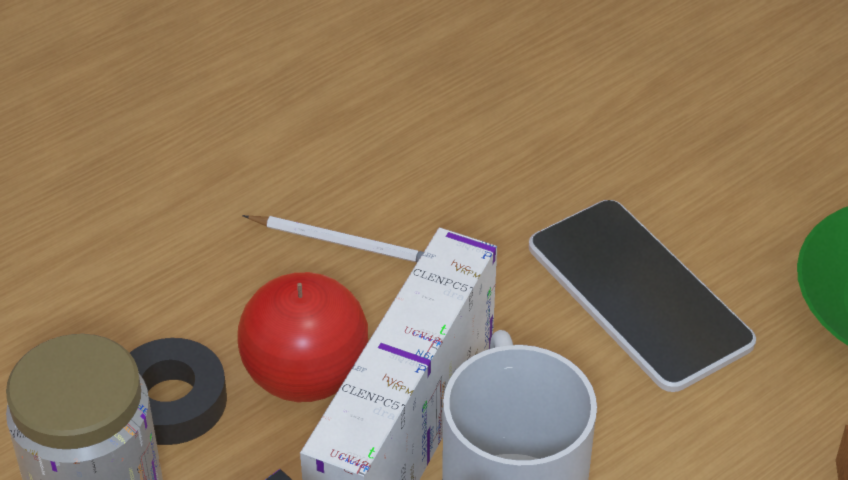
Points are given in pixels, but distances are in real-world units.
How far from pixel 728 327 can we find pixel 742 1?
33.4 centimetres

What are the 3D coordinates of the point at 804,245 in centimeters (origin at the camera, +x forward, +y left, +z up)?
(111.4, -24.0, -0.3)

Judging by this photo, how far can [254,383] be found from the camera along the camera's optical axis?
1.067m

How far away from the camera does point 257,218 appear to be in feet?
3.789

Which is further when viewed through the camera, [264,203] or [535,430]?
[264,203]

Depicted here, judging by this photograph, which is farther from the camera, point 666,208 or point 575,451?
point 666,208

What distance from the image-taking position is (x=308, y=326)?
1.009 meters

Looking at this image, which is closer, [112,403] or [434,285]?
[112,403]

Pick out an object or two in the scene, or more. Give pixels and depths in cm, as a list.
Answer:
- jar (81,412): 88.4 cm
- phone (642,295): 110.6 cm

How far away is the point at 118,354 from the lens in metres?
0.910

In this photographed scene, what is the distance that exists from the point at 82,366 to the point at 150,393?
159mm

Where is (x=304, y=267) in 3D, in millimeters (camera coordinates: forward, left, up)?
(1133, 77, -18)

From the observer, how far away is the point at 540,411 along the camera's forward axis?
0.992 m

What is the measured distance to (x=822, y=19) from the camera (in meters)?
1.308

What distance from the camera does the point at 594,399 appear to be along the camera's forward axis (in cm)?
93.4

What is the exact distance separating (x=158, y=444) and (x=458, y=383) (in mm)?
198

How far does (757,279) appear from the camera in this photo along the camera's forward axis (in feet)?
3.697

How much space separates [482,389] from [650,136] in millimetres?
314
